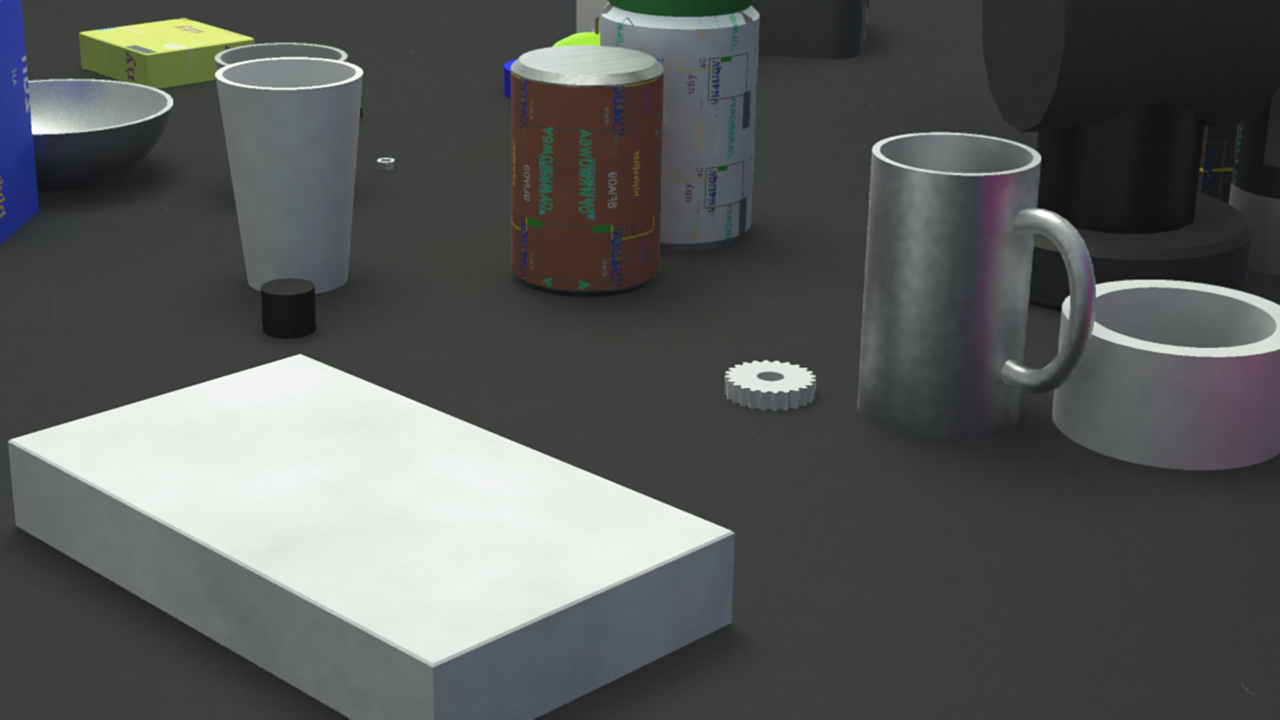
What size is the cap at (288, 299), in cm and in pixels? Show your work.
Actual size ≈ 2.8 cm
Edge pixels: (288, 278), (288, 338)
Size in the image = 338 − 278 = 60 px
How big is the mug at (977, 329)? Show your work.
Actual size ≈ 12.7 cm
Edge pixels: (971, 440), (989, 136)
Size in the image = √((989 − 971)² + (440 − 136)²) = 305 px
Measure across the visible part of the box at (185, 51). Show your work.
Actual size ≈ 12.3 cm
Edge pixels: (81, 66), (253, 42)
Size in the image = √((253 − 81)² + (66 − 42)²) = 174 px
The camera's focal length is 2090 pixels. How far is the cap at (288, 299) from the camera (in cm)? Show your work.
Depth = focal length × actual size ÷ size in the image = 2090 × 2.8 ÷ 60 = 97.5 cm
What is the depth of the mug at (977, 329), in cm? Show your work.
Depth = focal length × actual size ÷ size in the image = 2090 × 12.7 ÷ 305 = 87.0 cm
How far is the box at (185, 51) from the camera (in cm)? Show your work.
Depth = focal length × actual size ÷ size in the image = 2090 × 12.3 ÷ 174 = 147.7 cm
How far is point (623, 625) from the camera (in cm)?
65.9
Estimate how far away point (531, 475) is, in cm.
72.9
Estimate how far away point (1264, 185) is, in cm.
106.2
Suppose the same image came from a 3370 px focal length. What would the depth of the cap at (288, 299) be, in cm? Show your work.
Depth = focal length × actual size ÷ size in the image = 3370 × 2.8 ÷ 60 = 157.3 cm
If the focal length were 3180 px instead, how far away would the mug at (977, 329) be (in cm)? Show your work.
Depth = focal length × actual size ÷ size in the image = 3180 × 12.7 ÷ 305 = 132.4 cm
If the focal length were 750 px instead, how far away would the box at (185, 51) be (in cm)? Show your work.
Depth = focal length × actual size ÷ size in the image = 750 × 12.3 ÷ 174 = 53.0 cm
